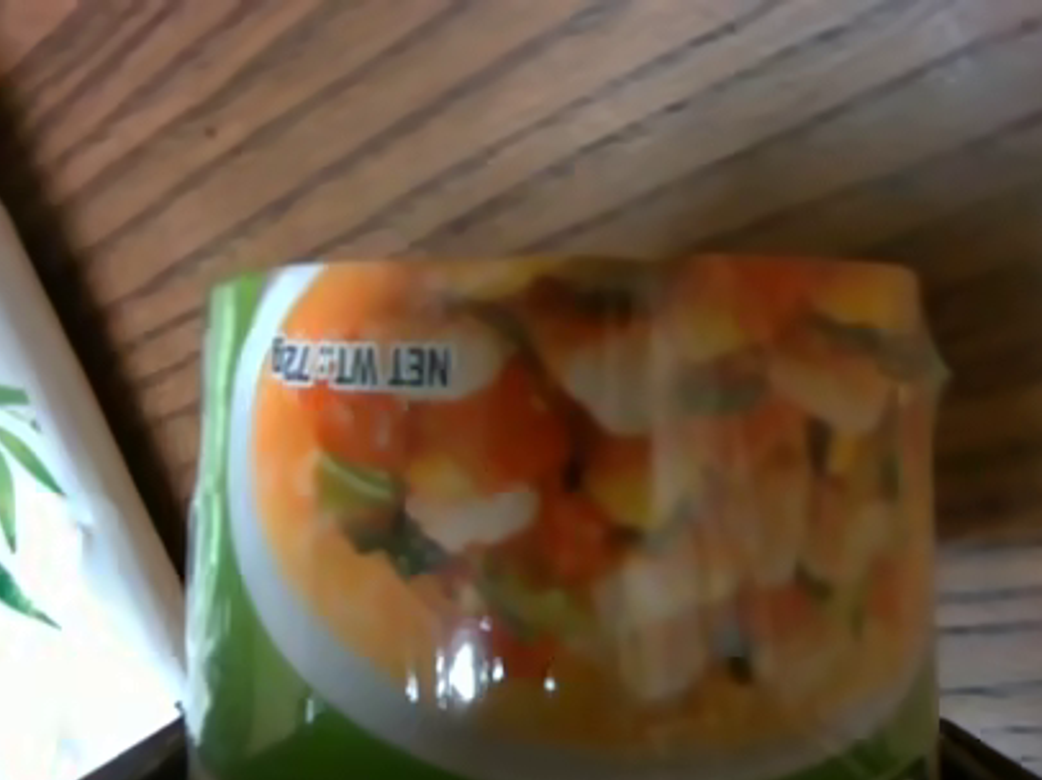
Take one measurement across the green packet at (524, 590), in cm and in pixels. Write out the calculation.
True size: about 6.5 cm
Endpoints: (191, 590), (930, 590)
Size in pixels = 930 - 191 = 739 px
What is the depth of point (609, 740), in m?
0.060
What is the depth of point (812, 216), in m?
0.113
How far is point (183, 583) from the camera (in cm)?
16.2
